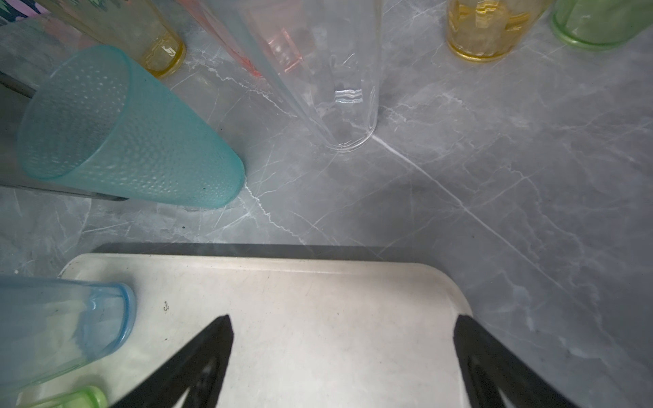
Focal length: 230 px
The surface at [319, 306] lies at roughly 179 millimetres from the camera.
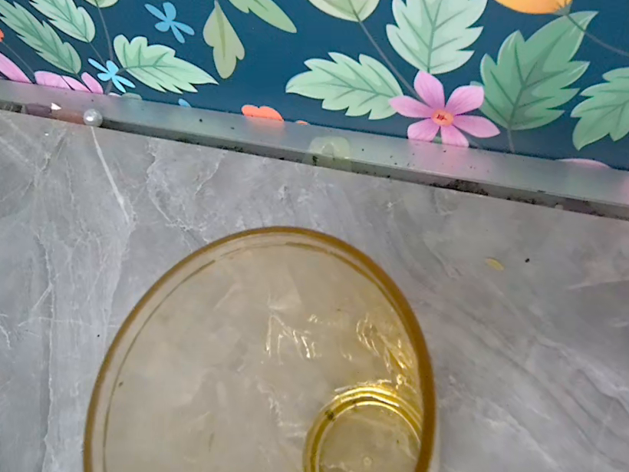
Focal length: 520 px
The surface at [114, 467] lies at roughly 123 millimetres from the camera.
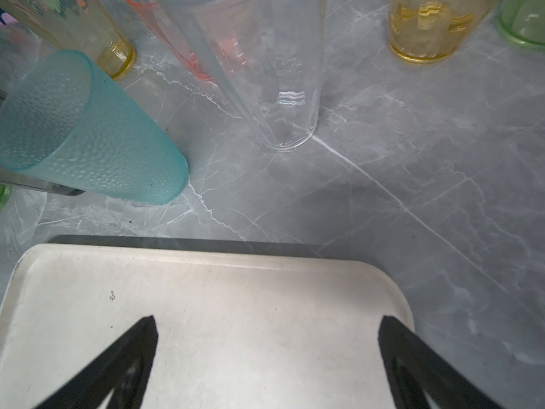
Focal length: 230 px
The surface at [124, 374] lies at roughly 77 millimetres from the camera.
